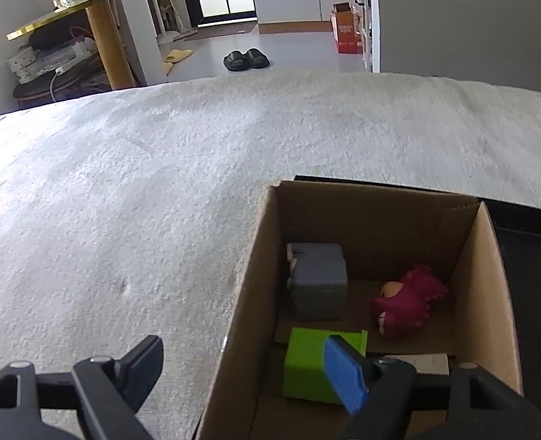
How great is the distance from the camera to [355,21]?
1910 millimetres

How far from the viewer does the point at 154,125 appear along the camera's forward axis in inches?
24.07

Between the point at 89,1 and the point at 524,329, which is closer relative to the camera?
the point at 524,329

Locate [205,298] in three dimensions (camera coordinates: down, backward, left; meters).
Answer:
(0.068, -0.315, 0.057)

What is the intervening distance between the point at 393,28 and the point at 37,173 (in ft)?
4.790

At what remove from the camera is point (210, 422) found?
0.485 ft

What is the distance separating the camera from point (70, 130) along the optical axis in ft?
2.184

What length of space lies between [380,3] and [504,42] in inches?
23.29

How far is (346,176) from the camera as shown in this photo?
1.432 ft

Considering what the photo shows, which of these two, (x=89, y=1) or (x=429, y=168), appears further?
(x=89, y=1)

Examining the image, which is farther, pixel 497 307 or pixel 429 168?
pixel 429 168

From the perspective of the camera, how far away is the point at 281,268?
27.8 centimetres

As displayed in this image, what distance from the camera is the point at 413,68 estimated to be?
149.1 centimetres

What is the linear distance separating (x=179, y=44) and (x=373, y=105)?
2.687m

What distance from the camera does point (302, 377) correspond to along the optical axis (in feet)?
0.681

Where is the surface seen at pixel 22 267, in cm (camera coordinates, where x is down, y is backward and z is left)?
(5.3, -37.7, 30.5)

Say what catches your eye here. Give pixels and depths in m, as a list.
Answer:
- pale grey bedcover (76,230): 0.415 m
- grey block (318,285): 0.251 m
- gold-topped round table (101,17): 0.872 m
- cardboard box (244,301): 0.196 m
- dark red plush toy (406,302): 0.241 m
- green block (309,362): 0.208 m

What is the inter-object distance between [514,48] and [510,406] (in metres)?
1.807
